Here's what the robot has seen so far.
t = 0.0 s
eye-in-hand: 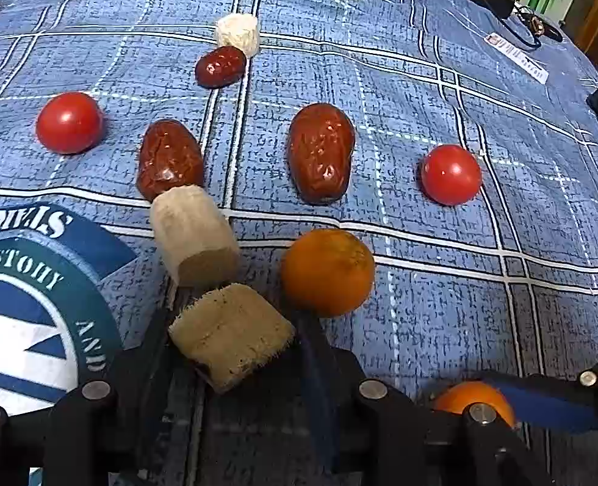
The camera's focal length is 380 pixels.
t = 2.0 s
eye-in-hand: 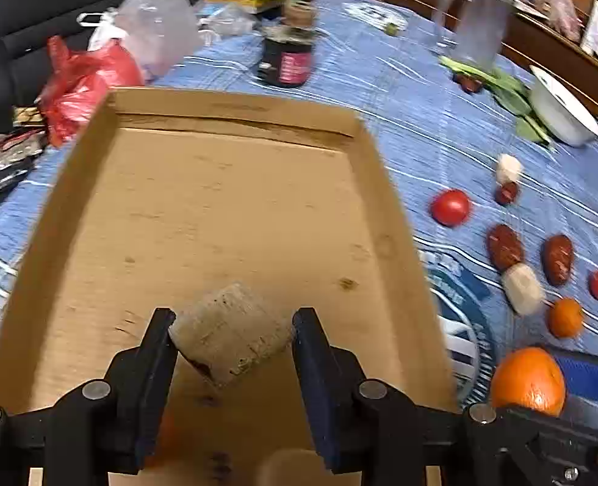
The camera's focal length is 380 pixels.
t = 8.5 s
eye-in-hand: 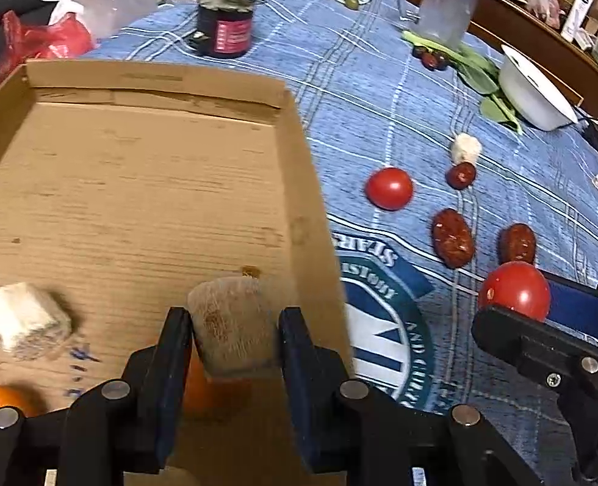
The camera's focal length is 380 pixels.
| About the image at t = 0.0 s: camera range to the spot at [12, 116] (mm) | 154 |
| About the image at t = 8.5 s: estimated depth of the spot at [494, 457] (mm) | 60 |
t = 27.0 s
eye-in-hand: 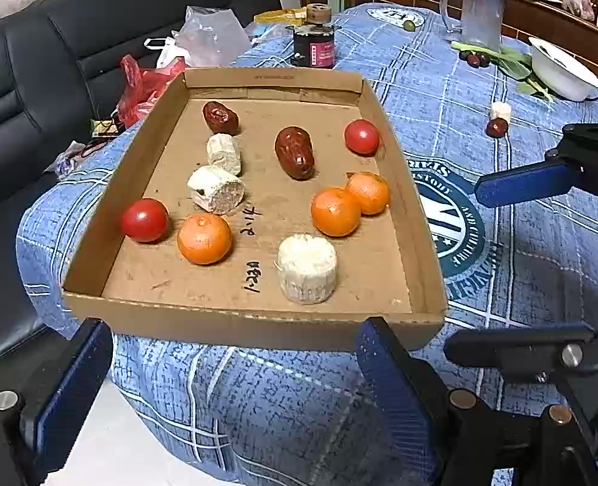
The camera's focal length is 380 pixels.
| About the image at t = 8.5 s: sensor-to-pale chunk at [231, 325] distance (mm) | 105 |
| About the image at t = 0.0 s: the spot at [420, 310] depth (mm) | 150 |
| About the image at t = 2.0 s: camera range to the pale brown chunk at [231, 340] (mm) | 100 |
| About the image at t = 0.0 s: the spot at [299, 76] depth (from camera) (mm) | 214 |
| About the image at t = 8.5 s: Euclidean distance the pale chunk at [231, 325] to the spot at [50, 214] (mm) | 143 |
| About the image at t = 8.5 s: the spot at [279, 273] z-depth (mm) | 205 |
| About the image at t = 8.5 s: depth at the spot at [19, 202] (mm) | 174 |
